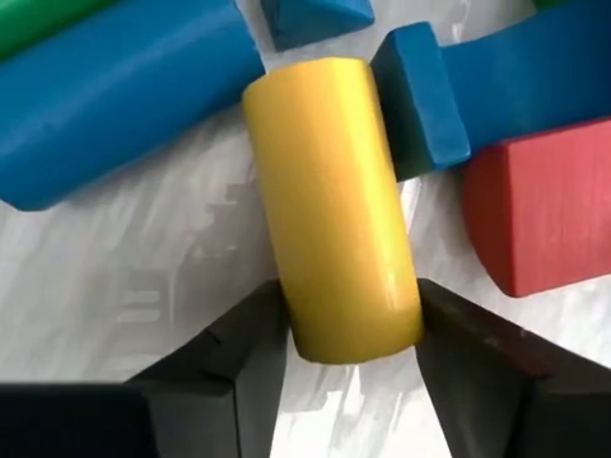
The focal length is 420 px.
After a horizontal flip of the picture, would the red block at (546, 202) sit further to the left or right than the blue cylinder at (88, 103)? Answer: Left
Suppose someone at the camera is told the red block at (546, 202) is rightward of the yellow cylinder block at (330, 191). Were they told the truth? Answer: Yes
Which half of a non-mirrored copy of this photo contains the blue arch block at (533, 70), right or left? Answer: Right
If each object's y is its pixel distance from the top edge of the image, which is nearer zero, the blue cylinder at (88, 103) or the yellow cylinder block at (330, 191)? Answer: The blue cylinder
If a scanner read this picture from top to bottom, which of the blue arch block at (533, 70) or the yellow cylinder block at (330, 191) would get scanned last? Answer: The yellow cylinder block
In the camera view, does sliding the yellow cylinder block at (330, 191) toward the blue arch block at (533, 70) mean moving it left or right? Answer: Right
